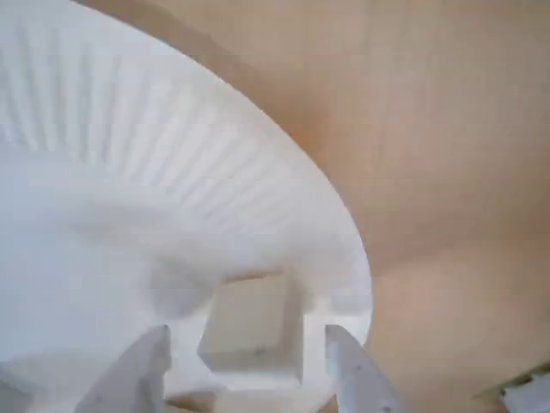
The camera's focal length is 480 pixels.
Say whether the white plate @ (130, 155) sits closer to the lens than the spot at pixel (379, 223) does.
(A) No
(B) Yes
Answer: B
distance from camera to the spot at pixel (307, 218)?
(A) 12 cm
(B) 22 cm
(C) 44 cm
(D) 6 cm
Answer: A
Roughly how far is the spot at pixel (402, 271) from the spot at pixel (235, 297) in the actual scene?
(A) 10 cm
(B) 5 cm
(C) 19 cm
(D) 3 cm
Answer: B
